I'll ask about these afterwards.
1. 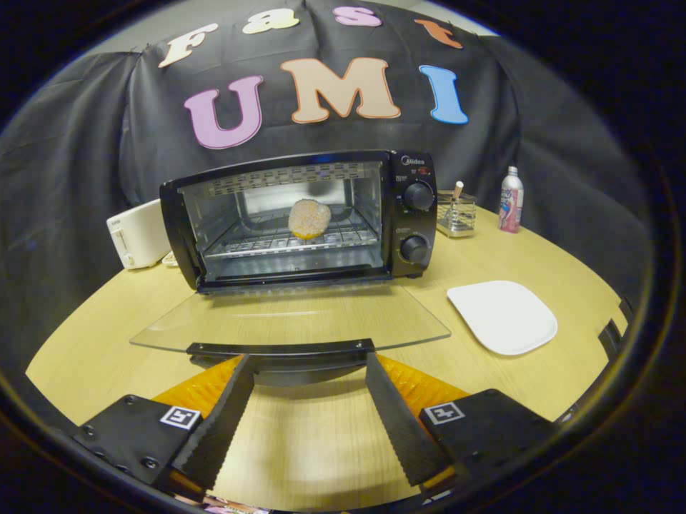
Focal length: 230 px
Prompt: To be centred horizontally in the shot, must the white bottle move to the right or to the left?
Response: Left

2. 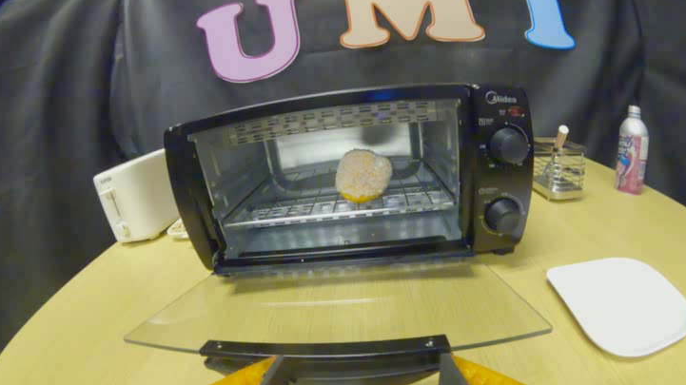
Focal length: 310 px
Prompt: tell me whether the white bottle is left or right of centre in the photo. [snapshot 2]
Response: Right

